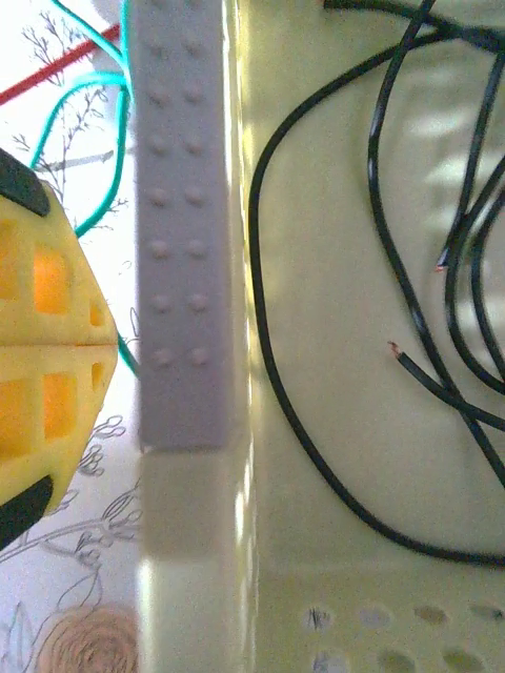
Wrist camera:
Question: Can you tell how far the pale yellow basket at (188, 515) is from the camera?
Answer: 47 mm

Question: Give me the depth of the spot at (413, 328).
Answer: 130 mm

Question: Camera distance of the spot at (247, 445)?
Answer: 128 mm

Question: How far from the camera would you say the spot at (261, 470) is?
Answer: 128 mm

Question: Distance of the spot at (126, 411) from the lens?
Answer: 129 mm

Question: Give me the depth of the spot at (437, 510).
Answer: 127 mm

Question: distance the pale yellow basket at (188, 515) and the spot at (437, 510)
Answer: 108 mm

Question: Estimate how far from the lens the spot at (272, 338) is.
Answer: 130 mm

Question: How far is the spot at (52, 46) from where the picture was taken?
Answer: 136 mm

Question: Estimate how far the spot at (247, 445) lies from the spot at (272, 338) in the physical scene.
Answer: 34 mm

